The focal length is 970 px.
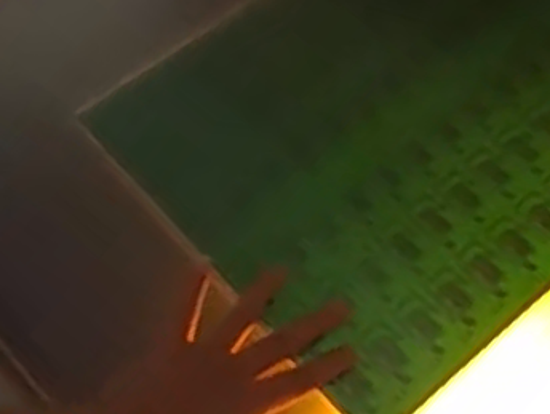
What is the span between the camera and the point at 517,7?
0.82 metres

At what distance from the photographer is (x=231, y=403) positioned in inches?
24.09

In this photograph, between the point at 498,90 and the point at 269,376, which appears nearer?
the point at 269,376

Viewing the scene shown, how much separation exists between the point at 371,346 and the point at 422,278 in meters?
0.07

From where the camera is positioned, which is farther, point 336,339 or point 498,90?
point 498,90

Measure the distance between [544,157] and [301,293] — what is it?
218 mm

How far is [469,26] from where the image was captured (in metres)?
0.80

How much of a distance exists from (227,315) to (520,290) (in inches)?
8.00

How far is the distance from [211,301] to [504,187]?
0.24m

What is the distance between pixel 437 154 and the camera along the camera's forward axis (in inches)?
28.99

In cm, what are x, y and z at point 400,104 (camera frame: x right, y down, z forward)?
(9.6, -7.9, 75.3)

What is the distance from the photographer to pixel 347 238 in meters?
0.70

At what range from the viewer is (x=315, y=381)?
0.63m

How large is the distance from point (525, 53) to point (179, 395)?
400mm

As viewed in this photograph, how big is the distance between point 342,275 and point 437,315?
69 mm

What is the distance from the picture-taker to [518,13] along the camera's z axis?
818 mm

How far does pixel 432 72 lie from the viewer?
2.535 ft

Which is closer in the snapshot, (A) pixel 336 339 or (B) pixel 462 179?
(A) pixel 336 339

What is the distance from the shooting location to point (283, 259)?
2.238 feet

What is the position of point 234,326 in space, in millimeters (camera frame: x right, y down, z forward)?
(-27, 79, 647)

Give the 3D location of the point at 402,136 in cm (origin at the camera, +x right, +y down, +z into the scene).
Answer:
(9.5, -5.3, 74.0)
